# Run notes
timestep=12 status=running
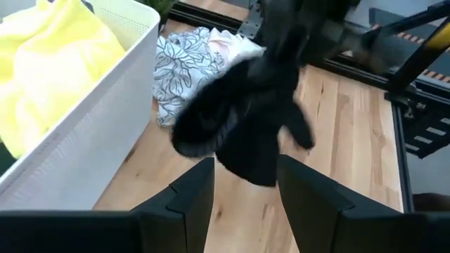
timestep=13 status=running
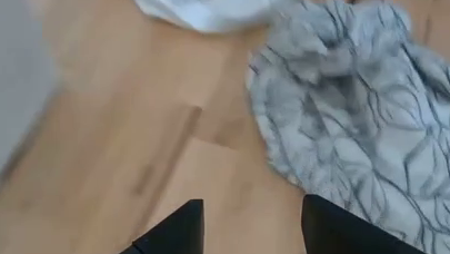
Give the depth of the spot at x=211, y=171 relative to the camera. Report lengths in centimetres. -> 30 centimeters.
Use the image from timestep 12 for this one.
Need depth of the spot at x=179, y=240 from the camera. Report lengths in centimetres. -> 5 centimeters.
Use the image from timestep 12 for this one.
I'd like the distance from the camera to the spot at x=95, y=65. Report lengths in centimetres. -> 28 centimeters.
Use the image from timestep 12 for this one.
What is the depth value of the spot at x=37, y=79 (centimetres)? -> 25 centimeters.
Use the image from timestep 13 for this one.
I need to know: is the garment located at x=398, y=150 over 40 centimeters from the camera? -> Nope.
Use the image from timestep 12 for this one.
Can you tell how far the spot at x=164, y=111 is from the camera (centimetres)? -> 45 centimeters.
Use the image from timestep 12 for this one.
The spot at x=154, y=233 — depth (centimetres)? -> 4 centimeters.
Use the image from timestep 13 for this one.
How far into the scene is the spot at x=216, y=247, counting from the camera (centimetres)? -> 27 centimeters.
